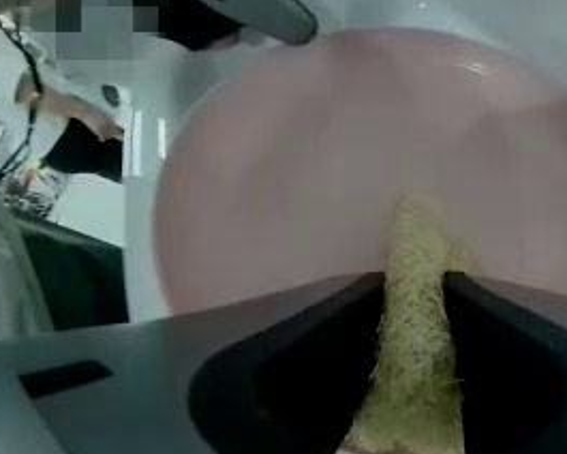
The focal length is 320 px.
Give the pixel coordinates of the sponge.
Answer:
[416,320]

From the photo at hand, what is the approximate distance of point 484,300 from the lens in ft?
0.26

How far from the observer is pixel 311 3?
0.25 meters

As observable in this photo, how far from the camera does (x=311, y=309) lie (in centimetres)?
9.3

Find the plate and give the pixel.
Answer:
(369, 138)

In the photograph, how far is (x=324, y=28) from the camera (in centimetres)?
26.5
